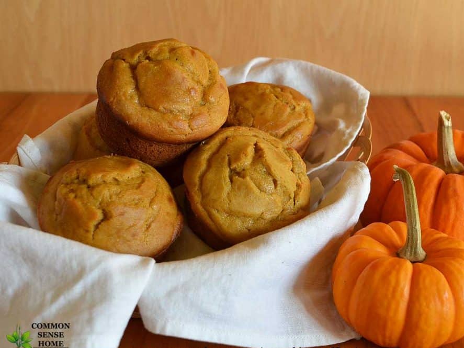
Prompt: How far back from the lens is the orange mini pumpkin at [409, 283]? A rough figure will do. Say it as you would aloud.
Response: Forty-four centimetres

Prompt: Checking: how far is the pumpkin muffin at [111, 206] from the pumpkin stem at [410, 219]? A rough figure will do. Say it as you would aloud.
Response: Sixteen centimetres

Prompt: Depth estimate for the pumpkin stem at [410, 219], please. A rough figure will do. Say it as you would aloud.
Response: Forty-six centimetres

Prompt: what depth is the pumpkin muffin at [111, 206] at
A rough figure will do. Say it as you would aloud.
Response: Forty-five centimetres

